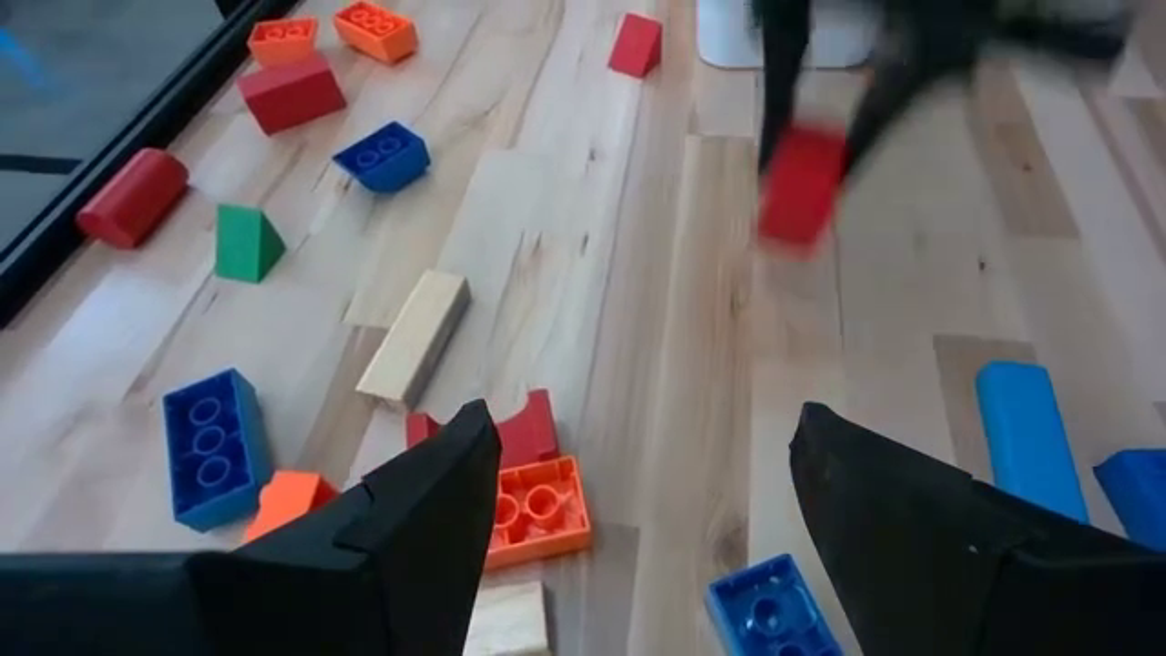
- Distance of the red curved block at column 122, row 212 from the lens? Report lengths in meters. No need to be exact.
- 0.34 m
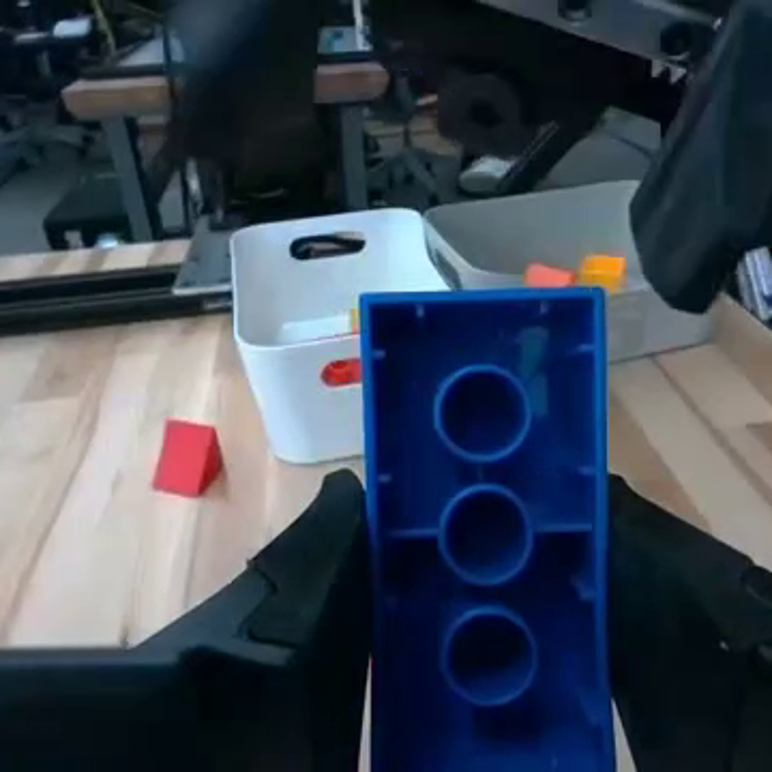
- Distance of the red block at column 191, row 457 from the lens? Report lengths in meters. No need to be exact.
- 0.38 m
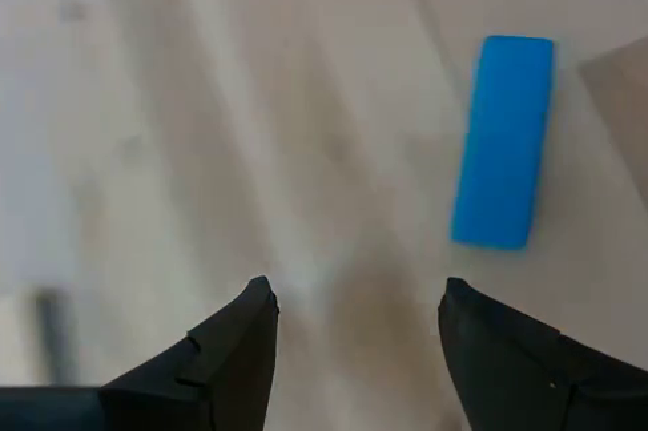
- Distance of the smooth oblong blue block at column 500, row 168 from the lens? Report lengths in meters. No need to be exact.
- 0.15 m
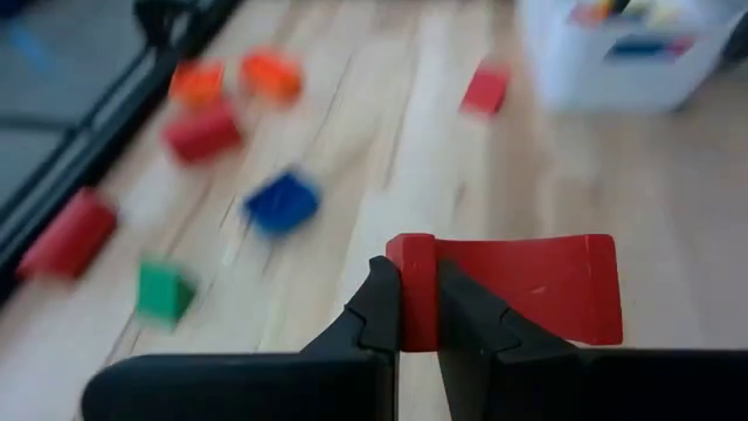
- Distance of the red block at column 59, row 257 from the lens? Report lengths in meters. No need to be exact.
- 0.25 m
